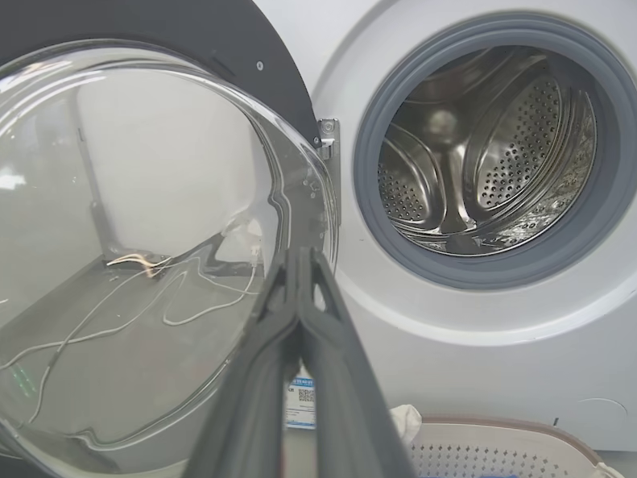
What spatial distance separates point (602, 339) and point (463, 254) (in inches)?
8.71

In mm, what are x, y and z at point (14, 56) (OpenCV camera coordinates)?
(-163, -97, 202)

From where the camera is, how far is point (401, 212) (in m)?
0.891

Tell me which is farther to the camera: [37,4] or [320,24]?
[320,24]

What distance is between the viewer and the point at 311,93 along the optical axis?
45.7 cm

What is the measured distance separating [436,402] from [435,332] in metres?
0.128

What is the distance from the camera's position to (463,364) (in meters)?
0.580

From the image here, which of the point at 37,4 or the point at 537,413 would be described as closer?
the point at 37,4

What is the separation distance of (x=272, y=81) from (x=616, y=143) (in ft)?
1.332

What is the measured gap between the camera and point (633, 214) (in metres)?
0.479

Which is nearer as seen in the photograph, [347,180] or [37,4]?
[37,4]

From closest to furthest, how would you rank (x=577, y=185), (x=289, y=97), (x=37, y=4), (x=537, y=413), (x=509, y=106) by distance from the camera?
1. (x=37, y=4)
2. (x=289, y=97)
3. (x=577, y=185)
4. (x=537, y=413)
5. (x=509, y=106)

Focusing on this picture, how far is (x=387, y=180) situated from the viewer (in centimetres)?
87.2

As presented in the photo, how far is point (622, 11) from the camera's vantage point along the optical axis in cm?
39.3

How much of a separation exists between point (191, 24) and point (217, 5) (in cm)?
3.2

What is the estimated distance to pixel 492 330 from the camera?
0.567 metres

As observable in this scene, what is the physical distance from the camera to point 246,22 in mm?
324

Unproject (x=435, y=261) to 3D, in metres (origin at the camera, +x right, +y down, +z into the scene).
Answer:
(0.161, 0.031, 0.546)

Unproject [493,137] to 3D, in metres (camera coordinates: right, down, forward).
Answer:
(0.362, -0.211, 0.811)

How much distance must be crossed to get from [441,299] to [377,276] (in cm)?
9.8

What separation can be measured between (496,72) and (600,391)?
1.912 ft

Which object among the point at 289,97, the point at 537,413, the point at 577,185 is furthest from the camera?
the point at 537,413

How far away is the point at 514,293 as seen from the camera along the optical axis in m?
0.544
